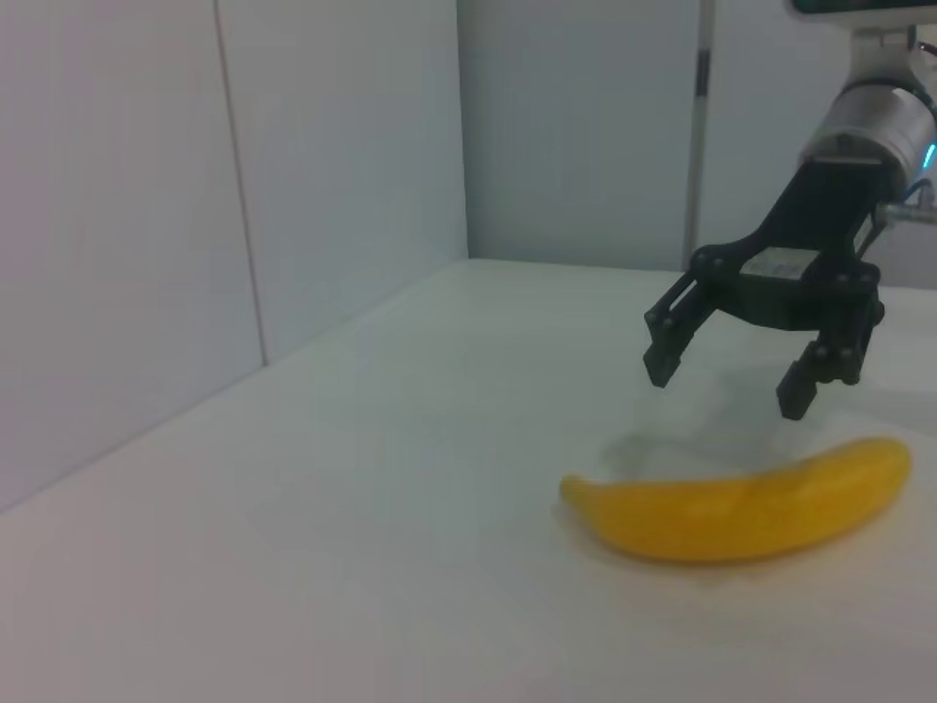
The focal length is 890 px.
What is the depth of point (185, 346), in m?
0.578
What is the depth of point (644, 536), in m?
0.404
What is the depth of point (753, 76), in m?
0.772
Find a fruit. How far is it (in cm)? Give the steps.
Pixel: (740, 506)
Edges: (590, 527), (903, 488)
Apparent span = sqrt((903 - 590)^2 + (527 - 488)^2) = 315 px
Physical span: about 15.5 cm
Depth = focal length * physical span / apparent span = 890 * 15.5 / 315 = 43.8 cm
